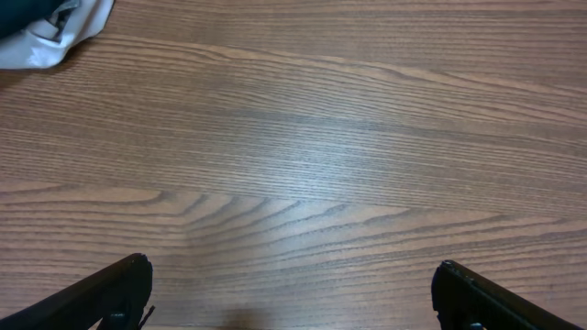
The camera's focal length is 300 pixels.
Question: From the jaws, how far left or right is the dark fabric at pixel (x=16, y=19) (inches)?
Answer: 8.8 inches to the left.

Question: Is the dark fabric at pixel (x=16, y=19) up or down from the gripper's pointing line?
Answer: Up.

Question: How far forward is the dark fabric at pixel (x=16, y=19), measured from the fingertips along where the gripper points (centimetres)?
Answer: Approximately 19.6 centimetres.

